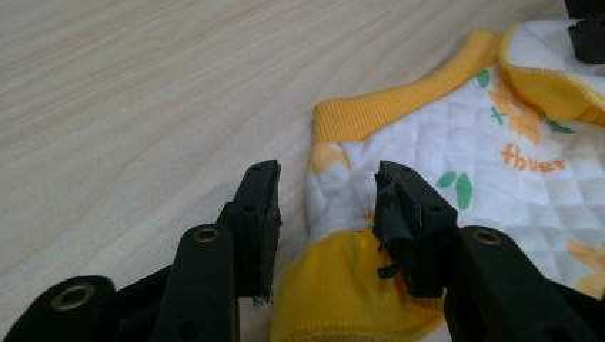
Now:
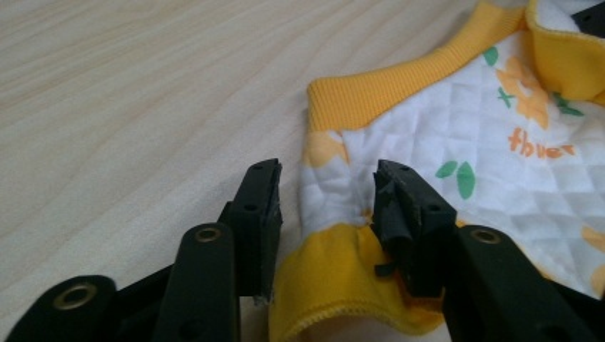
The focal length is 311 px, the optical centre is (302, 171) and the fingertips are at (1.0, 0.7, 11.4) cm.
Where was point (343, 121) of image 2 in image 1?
[344, 135]
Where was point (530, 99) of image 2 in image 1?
[521, 117]
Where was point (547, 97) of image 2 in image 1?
[537, 116]
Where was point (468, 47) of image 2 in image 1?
[462, 70]
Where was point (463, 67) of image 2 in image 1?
[457, 88]
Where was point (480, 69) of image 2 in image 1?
[473, 89]
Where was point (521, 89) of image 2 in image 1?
[512, 108]
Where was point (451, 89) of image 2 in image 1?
[447, 107]
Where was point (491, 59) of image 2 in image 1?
[483, 81]
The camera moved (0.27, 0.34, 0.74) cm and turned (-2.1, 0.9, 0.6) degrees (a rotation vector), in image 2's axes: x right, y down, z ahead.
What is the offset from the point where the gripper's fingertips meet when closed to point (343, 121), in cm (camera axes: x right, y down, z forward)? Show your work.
Same point in image 1: (344, 135)
Lens distortion: small
Corrected for the turn = (344, 135) rotated by (2.1, -0.9, -0.6) degrees = (339, 123)
Shift in x = 339 − 343 = -4 px, too small to triangulate
Estimated depth ≈ 10.5 cm
Right of the camera = (x − centre x) × depth / focal length = (343 − 302) × 10.5 / 311 = 1.4 cm
Down from the camera = (y − centre y) × depth / focal length = (121 − 171) × 10.5 / 311 = -1.7 cm
From the fingertips = (right, down, depth) − fingertips = (1.4, -1.7, 10.5) − (1.0, 0.7, 11.4) = (0.4, -2.4, -0.9) cm
Would closing now pinch that exact spot? no
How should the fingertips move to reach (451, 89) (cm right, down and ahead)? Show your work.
Same point in image 1: (447, 107)
Lens distortion: small
Corrected for the turn = (447, 107) rotated by (2.1, -0.9, -0.6) degrees = (442, 94)
Shift in x = 442 − 451 = -9 px, too small to triangulate
Estimated depth ≈ 11.9 cm
Right of the camera = (x − centre x) × depth / focal length = (451 − 302) × 11.9 / 311 = 5.7 cm
Down from the camera = (y − centre y) × depth / focal length = (89 − 171) × 11.9 / 311 = -3.1 cm
From the fingertips = (right, down, depth) − fingertips = (5.7, -3.1, 11.9) − (1.0, 0.7, 11.4) = (4.7, -3.8, 0.5) cm
Would closing now pinch that exact spot? no
